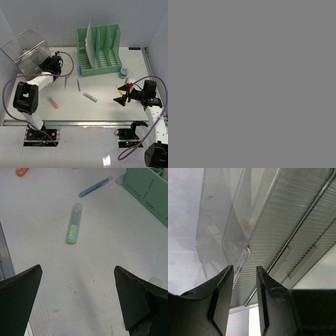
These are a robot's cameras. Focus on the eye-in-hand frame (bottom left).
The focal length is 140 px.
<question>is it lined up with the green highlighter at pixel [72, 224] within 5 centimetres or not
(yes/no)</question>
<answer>No</answer>
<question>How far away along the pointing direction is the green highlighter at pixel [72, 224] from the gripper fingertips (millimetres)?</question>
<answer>193 millimetres</answer>
